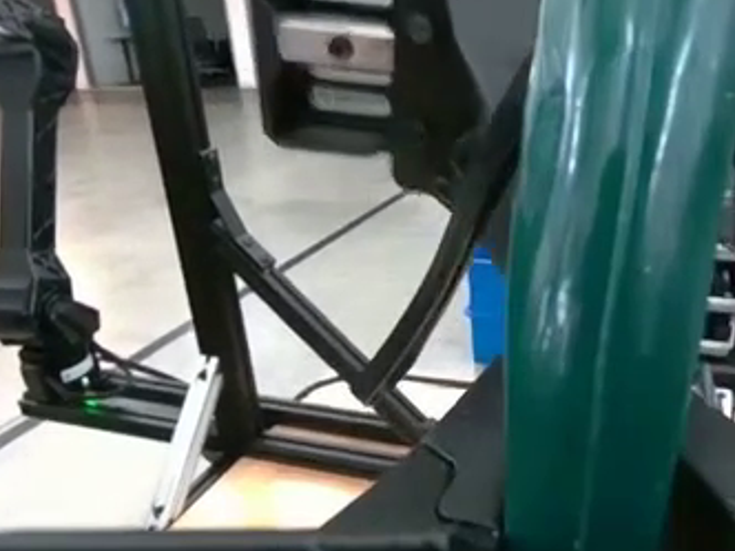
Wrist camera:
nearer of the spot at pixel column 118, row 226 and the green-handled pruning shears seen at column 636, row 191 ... The green-handled pruning shears seen at column 636, row 191.
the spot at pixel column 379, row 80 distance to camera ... 17.1 cm.
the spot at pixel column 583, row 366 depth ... 5.9 cm.
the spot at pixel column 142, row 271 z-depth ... 359.5 cm.
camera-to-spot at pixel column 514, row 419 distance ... 6.3 cm.
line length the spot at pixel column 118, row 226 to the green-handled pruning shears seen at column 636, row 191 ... 444.9 cm.
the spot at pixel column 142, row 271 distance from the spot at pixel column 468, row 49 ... 361.7 cm.
